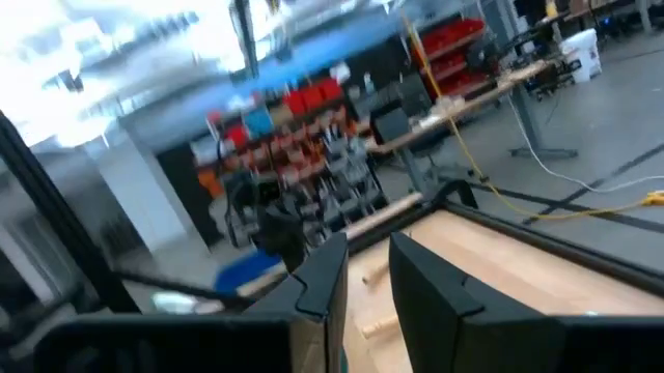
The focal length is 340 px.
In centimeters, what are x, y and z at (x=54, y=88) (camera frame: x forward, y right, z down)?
(381.1, -321.5, -115.0)

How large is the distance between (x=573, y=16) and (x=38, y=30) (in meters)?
6.566

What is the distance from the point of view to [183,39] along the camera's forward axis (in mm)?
4105

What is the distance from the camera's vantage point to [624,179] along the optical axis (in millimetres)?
2041

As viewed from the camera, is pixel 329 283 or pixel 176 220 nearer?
pixel 329 283

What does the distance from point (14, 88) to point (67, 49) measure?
0.693 metres

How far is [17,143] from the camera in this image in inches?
24.45

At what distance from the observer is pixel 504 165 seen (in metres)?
3.088

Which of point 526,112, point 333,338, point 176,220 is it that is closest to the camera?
point 333,338

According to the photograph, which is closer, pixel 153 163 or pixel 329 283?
pixel 329 283

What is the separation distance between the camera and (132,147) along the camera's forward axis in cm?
438.3

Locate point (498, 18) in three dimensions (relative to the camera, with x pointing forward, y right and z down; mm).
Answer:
(4706, 2334, -2417)

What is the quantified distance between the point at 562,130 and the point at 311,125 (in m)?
2.514

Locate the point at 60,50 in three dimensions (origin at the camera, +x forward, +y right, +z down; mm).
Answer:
(3513, -2897, -1467)

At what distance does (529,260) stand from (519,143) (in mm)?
3379

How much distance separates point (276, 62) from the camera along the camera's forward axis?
4.505 m

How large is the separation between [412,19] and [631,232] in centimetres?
406.6

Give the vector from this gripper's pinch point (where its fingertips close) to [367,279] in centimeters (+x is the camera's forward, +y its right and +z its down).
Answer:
(51.6, 5.3, 15.1)

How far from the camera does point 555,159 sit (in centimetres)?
272.0

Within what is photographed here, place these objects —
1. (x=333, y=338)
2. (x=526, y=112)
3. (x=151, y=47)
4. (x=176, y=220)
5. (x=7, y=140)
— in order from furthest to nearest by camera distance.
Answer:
(x=176, y=220), (x=151, y=47), (x=526, y=112), (x=7, y=140), (x=333, y=338)

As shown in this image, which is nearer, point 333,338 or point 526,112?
point 333,338

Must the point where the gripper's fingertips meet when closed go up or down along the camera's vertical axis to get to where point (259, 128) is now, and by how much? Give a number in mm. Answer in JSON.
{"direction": "up", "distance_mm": 445}

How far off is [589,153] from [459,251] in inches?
103.64

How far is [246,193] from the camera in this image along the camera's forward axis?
0.642m

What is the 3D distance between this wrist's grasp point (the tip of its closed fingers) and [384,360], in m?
0.402

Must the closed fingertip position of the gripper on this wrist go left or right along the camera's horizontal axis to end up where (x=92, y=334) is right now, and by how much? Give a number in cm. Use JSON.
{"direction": "left", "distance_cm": 3.6}

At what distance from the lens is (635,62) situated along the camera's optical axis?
13.307ft
